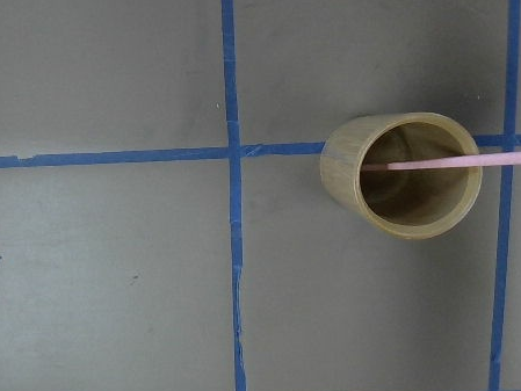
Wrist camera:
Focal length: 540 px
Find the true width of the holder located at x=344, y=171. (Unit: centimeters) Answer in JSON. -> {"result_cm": 8.0}
